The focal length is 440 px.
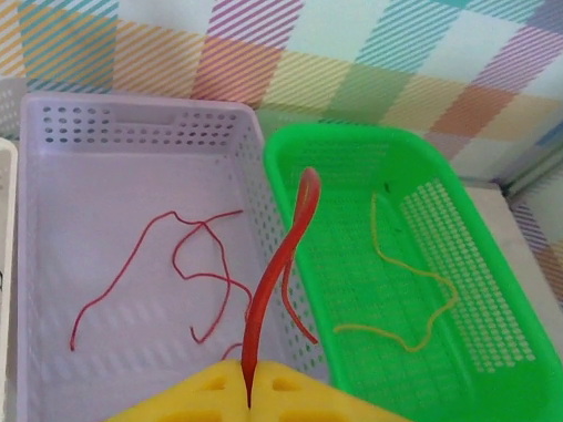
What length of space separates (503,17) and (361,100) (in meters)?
0.17

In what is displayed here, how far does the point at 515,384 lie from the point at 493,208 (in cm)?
33.2

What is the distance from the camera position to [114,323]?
0.41 m

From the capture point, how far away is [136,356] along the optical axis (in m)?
0.40

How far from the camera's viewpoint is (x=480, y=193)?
2.447ft

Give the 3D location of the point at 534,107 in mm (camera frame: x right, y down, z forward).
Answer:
(363, -148, 656)

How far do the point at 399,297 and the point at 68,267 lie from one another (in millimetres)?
390

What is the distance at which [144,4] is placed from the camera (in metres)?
0.40

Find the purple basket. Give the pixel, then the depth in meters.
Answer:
[136,122], 0.492 meters

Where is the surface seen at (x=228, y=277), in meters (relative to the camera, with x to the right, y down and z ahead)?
(-0.058, 0.073, 0.473)

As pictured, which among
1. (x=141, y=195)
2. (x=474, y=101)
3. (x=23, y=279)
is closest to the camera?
(x=23, y=279)

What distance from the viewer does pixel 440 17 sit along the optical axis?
488 mm

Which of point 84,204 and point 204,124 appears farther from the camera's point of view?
point 204,124

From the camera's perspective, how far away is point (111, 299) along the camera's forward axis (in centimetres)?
42.1

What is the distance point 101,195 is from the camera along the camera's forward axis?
0.48m

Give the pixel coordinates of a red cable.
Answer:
(267,279)

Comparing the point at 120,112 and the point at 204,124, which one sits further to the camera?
the point at 204,124

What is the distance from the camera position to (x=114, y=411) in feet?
1.21

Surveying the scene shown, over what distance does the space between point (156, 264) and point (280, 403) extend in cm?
41.1
